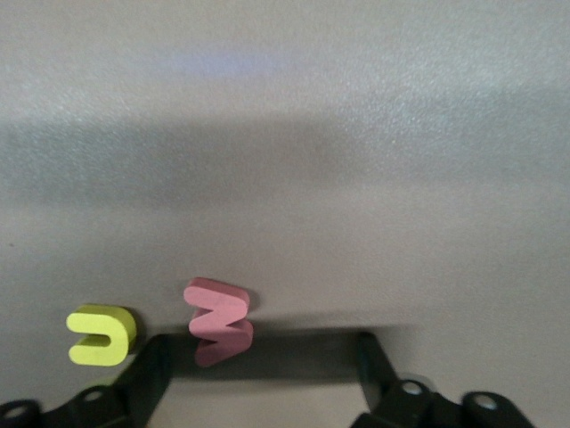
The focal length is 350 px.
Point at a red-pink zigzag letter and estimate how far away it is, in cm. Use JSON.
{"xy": [218, 323], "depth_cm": 13.6}
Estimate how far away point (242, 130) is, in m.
0.126
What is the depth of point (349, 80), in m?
0.122
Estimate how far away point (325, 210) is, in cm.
13.2
